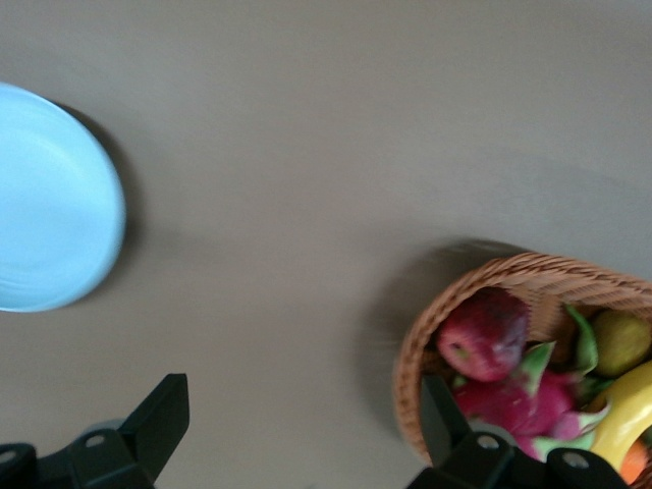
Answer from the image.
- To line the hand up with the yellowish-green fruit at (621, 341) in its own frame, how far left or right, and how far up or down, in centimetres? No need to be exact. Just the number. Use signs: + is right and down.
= [29, 5]
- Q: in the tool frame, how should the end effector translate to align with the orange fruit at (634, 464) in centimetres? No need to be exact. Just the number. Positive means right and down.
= [31, 17]
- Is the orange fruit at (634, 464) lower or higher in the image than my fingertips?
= Lower.
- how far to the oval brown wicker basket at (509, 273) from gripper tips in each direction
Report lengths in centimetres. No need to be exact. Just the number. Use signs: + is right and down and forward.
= [17, -3, 18]
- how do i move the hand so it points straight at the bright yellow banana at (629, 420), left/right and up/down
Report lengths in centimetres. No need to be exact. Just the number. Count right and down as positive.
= [28, 11]
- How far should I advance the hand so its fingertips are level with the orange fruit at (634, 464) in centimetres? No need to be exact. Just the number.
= 20
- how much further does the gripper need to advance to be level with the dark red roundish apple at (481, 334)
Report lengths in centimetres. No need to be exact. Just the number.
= 17
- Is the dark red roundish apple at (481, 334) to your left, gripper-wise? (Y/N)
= N.
